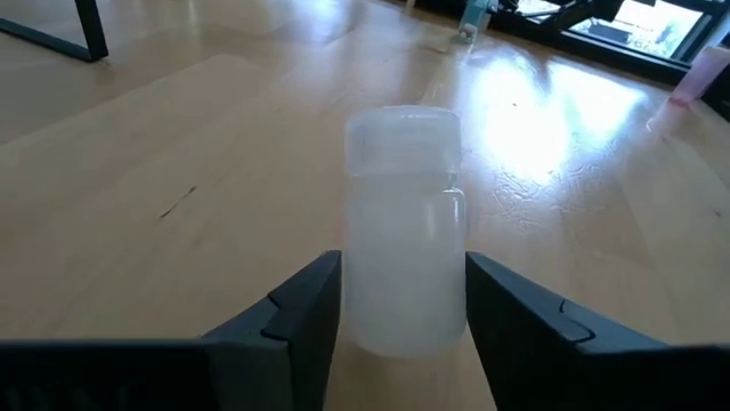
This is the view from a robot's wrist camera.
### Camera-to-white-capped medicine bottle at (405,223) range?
Estimated at 0.087 m.

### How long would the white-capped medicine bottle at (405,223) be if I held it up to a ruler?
I'd say 0.061 m.

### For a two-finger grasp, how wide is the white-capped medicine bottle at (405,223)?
I'd estimate 0.031 m.

